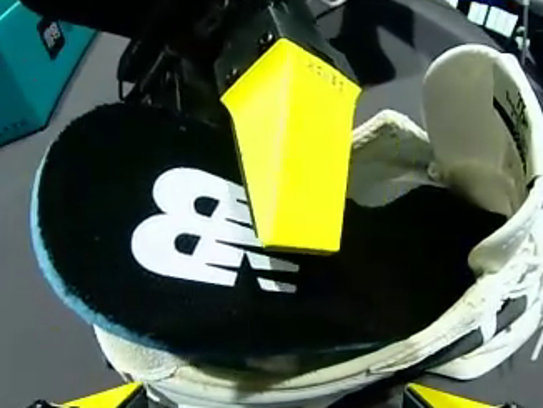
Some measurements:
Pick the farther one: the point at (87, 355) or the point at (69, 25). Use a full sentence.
Of the point at (87, 355) and the point at (69, 25), the one with the larger depth is the point at (69, 25).

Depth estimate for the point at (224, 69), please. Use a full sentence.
The camera is separated from the point at (224, 69) by 3.3 in.

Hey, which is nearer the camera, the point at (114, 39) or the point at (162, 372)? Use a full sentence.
From the camera's viewpoint, the closer of the point at (114, 39) and the point at (162, 372) is the point at (162, 372).

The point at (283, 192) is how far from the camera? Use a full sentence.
Seen from the camera, the point at (283, 192) lies at a depth of 2.7 in.

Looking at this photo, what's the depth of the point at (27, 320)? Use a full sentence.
As far as I can tell, the point at (27, 320) is 7.9 in from the camera.

